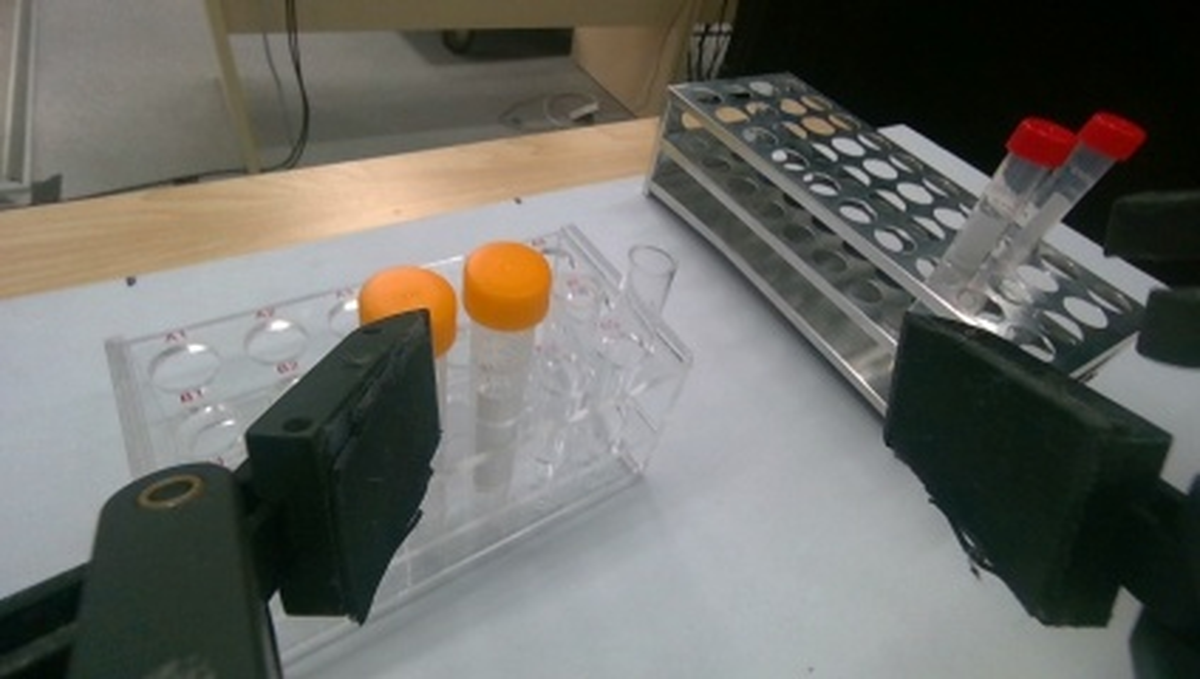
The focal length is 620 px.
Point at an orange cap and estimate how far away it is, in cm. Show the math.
Location: (505, 275)
Endpoints: (465, 285), (550, 285)
Size in pixels = 550 − 465 = 85 px
True size ≈ 1.9 cm
Distance = focal length × true size / size in pixels = 620 × 1.9 / 85 = 13.9 cm
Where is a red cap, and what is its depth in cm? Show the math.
Location: (1040, 142)
Endpoints: (1017, 129), (1067, 155)
Size in pixels = √((1067 − 1017)² + (155 − 129)²) = 56 px
True size ≈ 2.0 cm
Distance = focal length × true size / size in pixels = 620 × 2.0 / 56 = 22.1 cm
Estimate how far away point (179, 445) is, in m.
0.154
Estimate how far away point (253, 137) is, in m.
1.582
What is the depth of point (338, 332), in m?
0.189
